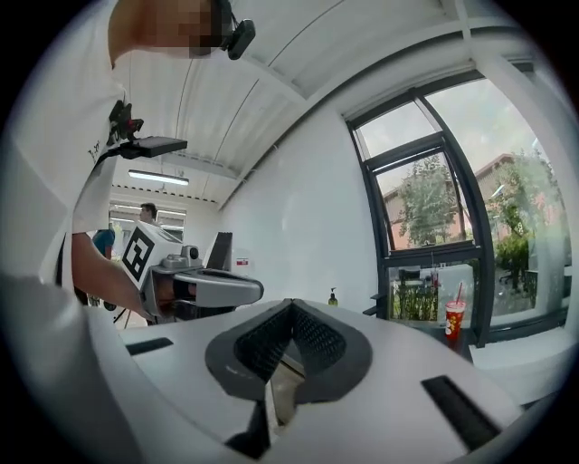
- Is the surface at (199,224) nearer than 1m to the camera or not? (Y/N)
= N
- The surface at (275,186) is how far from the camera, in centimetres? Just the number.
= 170.7
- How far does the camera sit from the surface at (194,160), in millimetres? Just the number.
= 1925
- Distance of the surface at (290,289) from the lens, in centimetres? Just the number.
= 129.7
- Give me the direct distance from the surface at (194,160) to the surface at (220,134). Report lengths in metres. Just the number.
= 0.764
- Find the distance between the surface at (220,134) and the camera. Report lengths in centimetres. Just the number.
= 157.8
